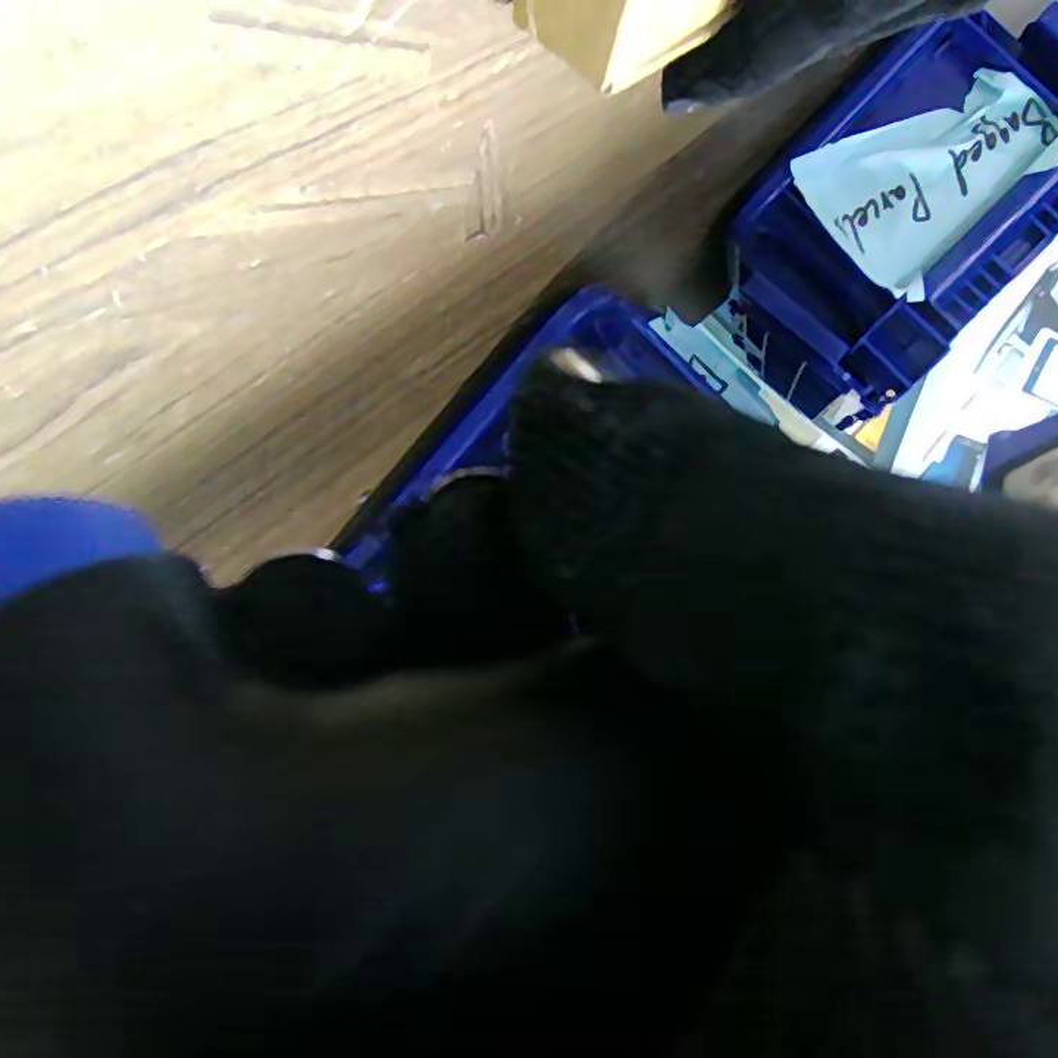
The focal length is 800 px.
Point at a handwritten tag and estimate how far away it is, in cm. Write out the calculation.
Pixel: (904, 181)
Edge pixels: (841, 246), (1015, 76)
Size in pixels = √((1015 - 841)² + (246 - 76)²) = 243 px
True size ≈ 12.7 cm
Distance = focal length × true size / size in pixels = 800 × 12.7 / 243 = 41.8 cm
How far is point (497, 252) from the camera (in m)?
0.278
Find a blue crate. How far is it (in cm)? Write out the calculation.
Pixel: (838, 340)
Edge pixels: (830, 105), (1006, 282)
Size in pixels = √((1006 - 830)² + (282 - 105)²) = 250 px
True size ≈ 13.1 cm
Distance = focal length × true size / size in pixels = 800 × 13.1 / 250 = 41.9 cm
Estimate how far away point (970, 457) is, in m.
0.691
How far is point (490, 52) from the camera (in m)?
0.195
